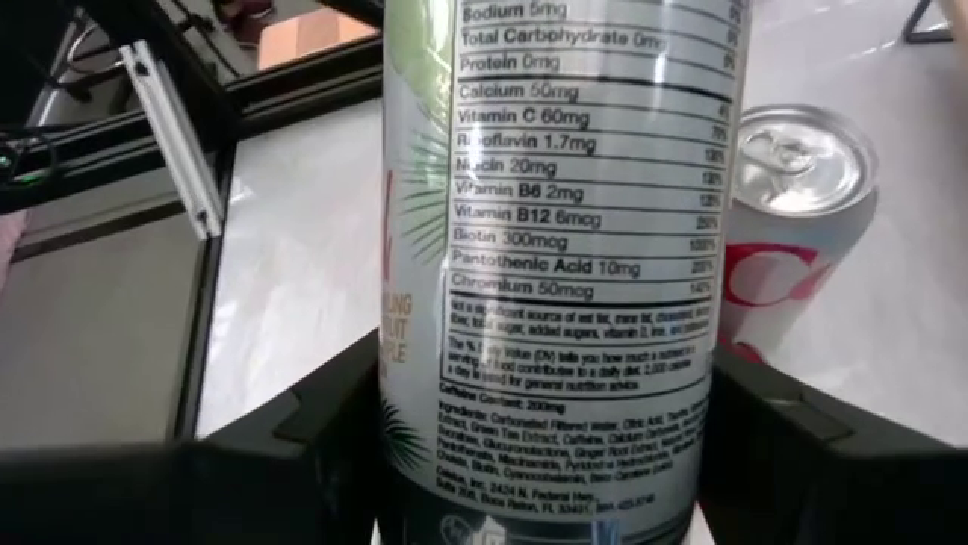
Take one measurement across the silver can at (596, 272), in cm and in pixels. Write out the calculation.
Physical span ≈ 5.1 cm
Endpoints: (383, 269), (721, 274)
Span in the image = √((721 - 383)² + (274 - 269)²) = 338 px
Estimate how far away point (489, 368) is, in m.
0.07
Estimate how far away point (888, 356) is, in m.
0.25
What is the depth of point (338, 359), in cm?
8.7
